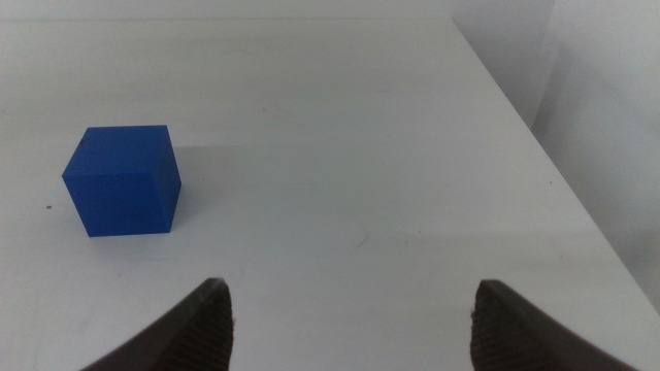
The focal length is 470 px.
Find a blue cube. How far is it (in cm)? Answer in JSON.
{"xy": [122, 180], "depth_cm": 27.5}
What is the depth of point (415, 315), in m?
0.26
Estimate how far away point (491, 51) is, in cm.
65.6
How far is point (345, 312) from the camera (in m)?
0.26
